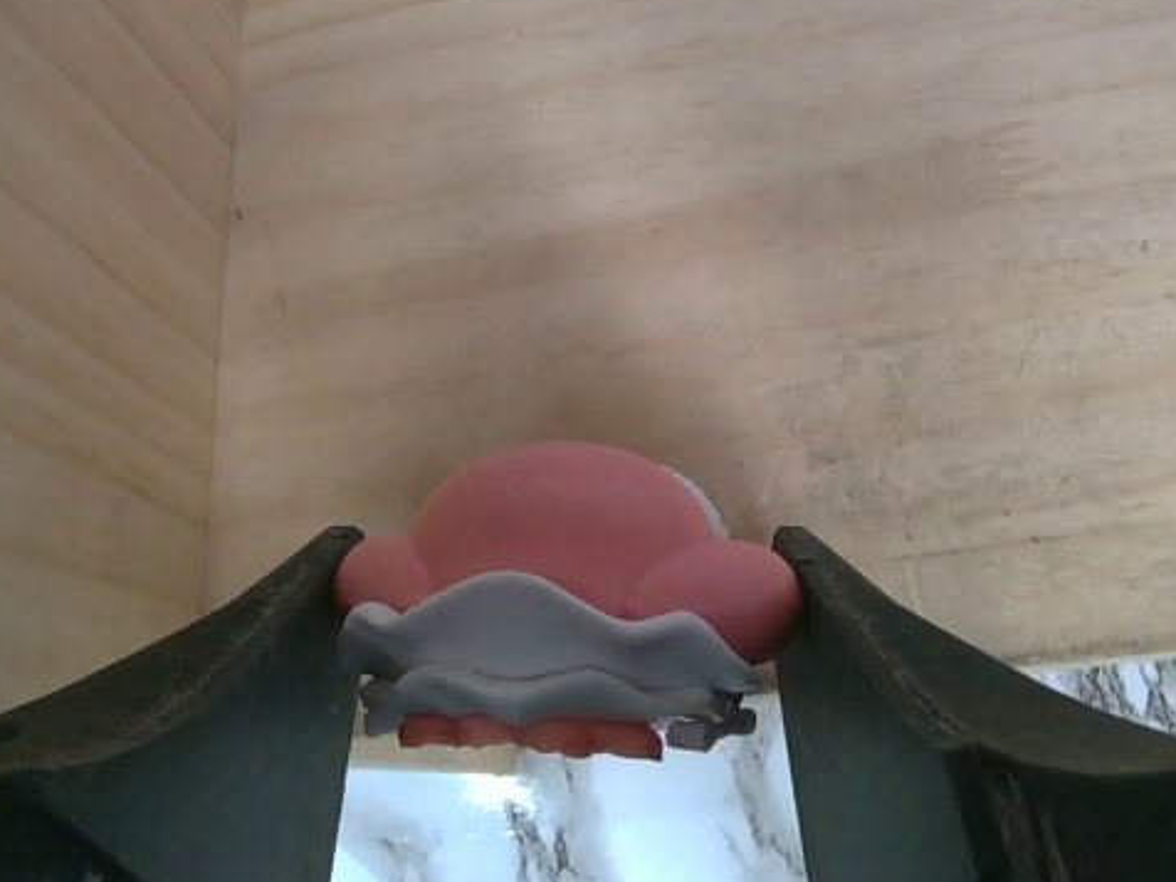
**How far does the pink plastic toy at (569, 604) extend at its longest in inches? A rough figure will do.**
2

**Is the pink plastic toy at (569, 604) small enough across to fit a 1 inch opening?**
No

